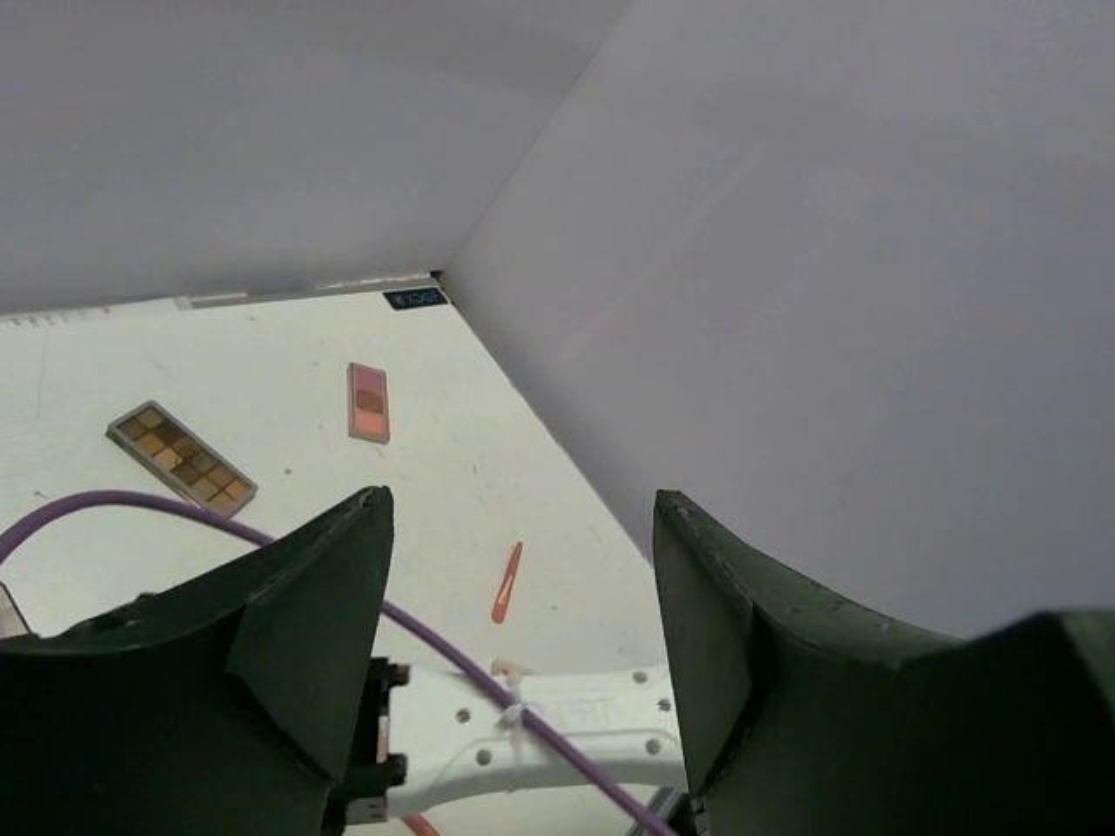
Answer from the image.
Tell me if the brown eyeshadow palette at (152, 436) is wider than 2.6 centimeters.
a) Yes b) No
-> a) Yes
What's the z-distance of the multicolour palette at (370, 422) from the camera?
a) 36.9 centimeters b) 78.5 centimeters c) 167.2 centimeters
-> b) 78.5 centimeters
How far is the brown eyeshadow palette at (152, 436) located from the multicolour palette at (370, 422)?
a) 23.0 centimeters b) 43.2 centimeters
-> a) 23.0 centimeters
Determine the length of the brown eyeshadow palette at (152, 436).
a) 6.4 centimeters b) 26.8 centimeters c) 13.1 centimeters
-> c) 13.1 centimeters
